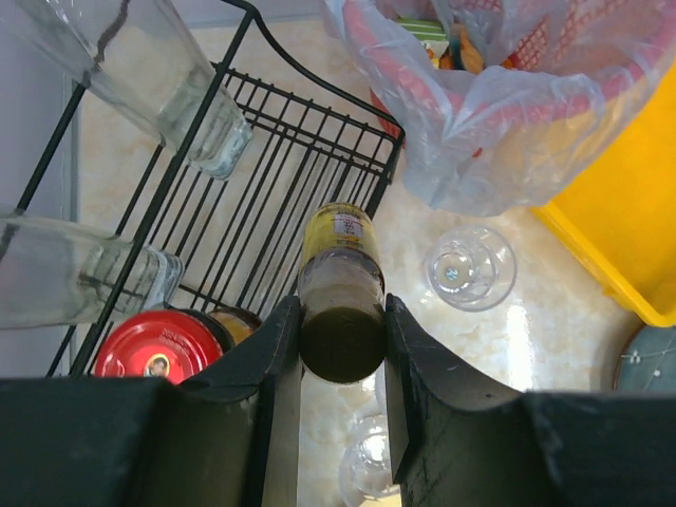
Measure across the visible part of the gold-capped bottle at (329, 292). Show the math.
Actual size ~ 3.0 cm
Edge pixels: (299, 294), (384, 291)
Apparent size = sqrt((384 - 299)**2 + (294 - 291)**2) = 85 px
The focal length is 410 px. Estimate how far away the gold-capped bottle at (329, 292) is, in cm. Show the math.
Distance = focal length * actual size / apparent size = 410 * 3.0 / 85 = 14.5 cm
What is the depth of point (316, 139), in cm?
48.4
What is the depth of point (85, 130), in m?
0.511
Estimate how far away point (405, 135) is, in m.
0.338
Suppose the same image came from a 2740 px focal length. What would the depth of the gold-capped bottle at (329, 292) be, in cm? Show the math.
Distance = focal length * actual size / apparent size = 2740 * 3.0 / 85 = 96.7 cm
